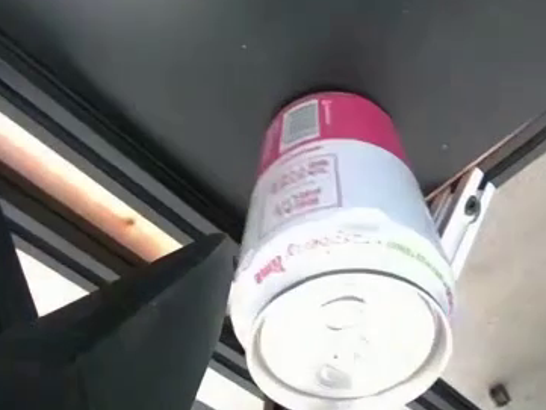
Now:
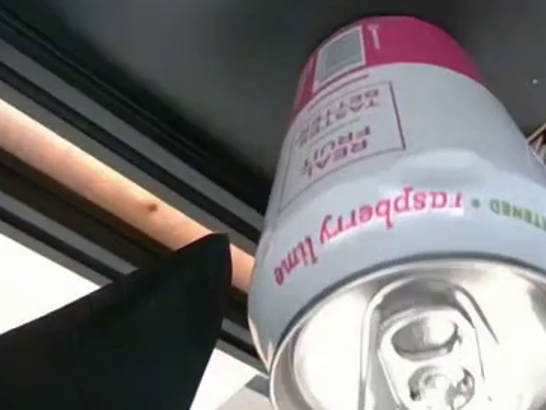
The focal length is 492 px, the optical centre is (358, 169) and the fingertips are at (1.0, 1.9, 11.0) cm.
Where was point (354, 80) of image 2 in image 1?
[311, 149]
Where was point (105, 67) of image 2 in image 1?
[106, 105]
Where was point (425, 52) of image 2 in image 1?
[362, 130]
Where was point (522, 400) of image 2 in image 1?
[403, 368]
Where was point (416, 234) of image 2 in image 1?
[343, 258]
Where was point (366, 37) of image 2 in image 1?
[321, 111]
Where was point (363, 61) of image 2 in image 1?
[318, 133]
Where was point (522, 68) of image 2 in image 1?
[433, 134]
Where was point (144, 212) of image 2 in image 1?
[122, 225]
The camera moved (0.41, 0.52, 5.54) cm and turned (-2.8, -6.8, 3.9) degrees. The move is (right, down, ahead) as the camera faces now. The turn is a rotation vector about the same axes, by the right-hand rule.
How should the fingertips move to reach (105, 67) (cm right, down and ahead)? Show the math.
In image 1: (106, 105)
Lens distortion: small
Without the rotation = (106, 105) rotated by (2.8, 6.8, -3.9) degrees = (170, 99)
Shift in x = 170 - 105 = 65 px
Pixels from centre = 170 - 358 = -188 px
Depth = (focal length × move right - pixels from centre × move ahead) / shift = (492 × 0.41 - (-188) × 5.54) / 65 = (201.72 - (-1041.52)) / 65 = 1243.24 / 65 = 19.1 cm
Right of the camera = (x - centre x) × depth / focal length = (105 - 358) × 19.1 / 492 = -9.8 cm
Down from the camera = (y - centre y) × depth / focal length = (67 - 169) × 19.1 / 492 = -4.0 cm
From the fingertips = (right, down, depth) - fingertips = (-9.8, -4.0, 19.1) - (1.0, 1.9, 11.0) = (-10.8, -5.9, 8.1) cm
If I closed now, would that point be between the fingertips? no
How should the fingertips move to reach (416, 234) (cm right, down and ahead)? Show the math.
In image 1: (343, 258)
Lens distortion: small
Without the rotation = (343, 258) rotated by (2.8, 6.8, -3.9) degrees = (407, 232)
Shift in x = 407 - 416 = -9 px, too small to triangulate
Depth ≈ 7.7 cm
Right of the camera = (x - centre x) × depth / focal length = (416 - 358) × 7.7 / 492 = 0.9 cm
Down from the camera = (y - centre y) × depth / focal length = (234 - 169) × 7.7 / 492 = 1.0 cm
From the fingertips = (right, down, depth) - fingertips = (0.9, 1.0, 7.7) - (1.0, 1.9, 11.0) = (-0.1, -0.9, -3.3) cm
If I closed now, would that point be between the fingertips? no
